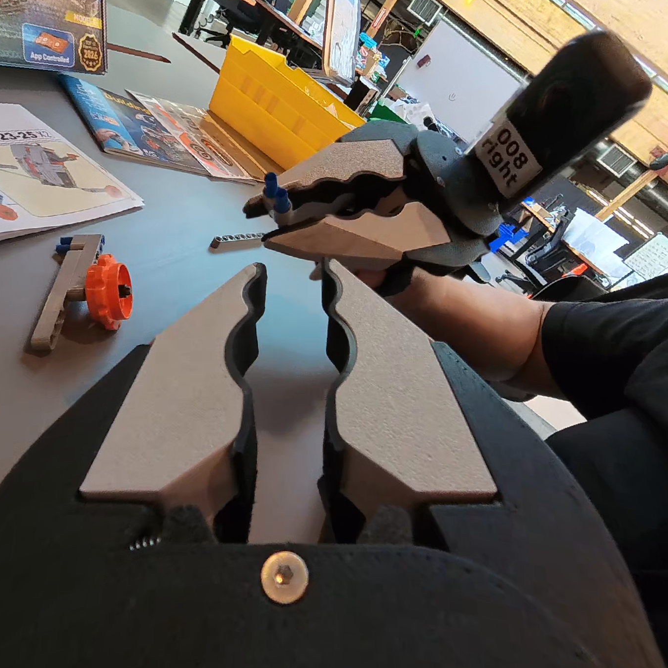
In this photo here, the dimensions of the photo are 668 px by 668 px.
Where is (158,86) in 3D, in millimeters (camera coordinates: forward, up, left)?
(490, 341, 240)

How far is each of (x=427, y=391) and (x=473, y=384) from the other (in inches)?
0.42

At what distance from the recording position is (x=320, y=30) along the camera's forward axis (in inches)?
175.73

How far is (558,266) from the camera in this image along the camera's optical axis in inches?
167.90

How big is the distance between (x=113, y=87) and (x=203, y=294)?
0.326 metres

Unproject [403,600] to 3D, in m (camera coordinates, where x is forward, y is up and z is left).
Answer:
(0.052, -0.031, -0.008)

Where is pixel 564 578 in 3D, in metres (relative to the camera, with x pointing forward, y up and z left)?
(0.060, -0.032, -0.030)

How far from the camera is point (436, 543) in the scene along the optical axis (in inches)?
2.52

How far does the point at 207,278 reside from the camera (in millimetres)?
288

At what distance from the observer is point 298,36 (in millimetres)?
3736

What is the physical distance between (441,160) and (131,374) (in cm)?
20.8

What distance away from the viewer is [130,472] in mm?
66

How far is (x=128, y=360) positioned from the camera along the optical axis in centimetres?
8.7

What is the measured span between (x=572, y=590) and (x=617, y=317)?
15.48 inches

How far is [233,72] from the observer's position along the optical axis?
510 millimetres

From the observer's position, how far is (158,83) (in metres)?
0.498
